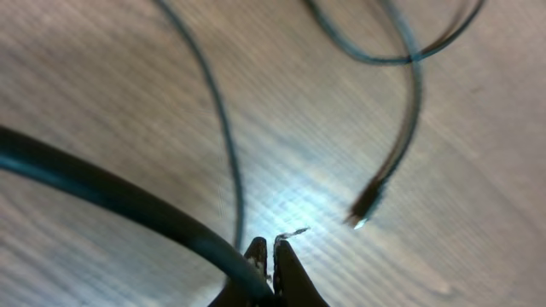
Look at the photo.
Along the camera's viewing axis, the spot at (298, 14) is 0.179 m out.
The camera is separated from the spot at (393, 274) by 0.193 m.
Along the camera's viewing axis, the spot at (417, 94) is 0.202 m out.
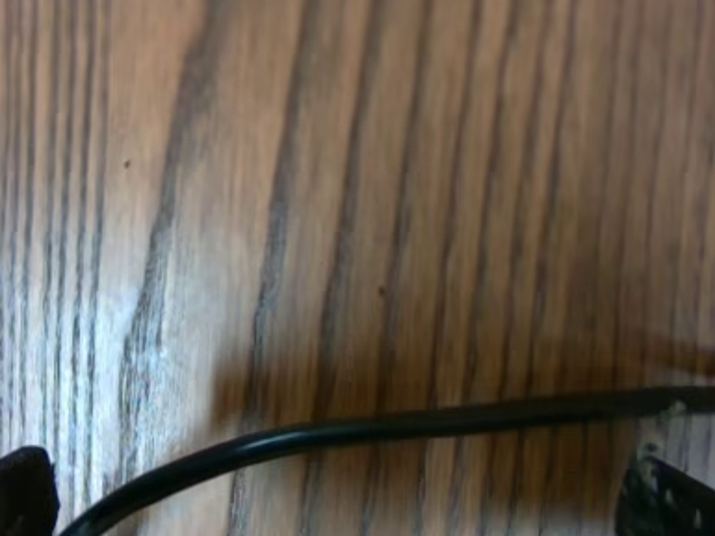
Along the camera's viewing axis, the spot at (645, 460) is 0.090 m out.
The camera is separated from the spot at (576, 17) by 0.112 m.
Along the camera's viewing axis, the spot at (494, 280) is 0.116 m out.
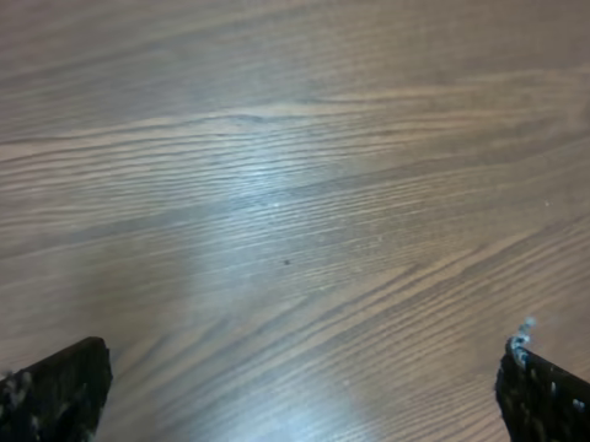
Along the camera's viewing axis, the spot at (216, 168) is 0.322 m out.
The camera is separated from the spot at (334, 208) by 0.345 m.
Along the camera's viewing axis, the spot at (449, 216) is 0.373 m out.
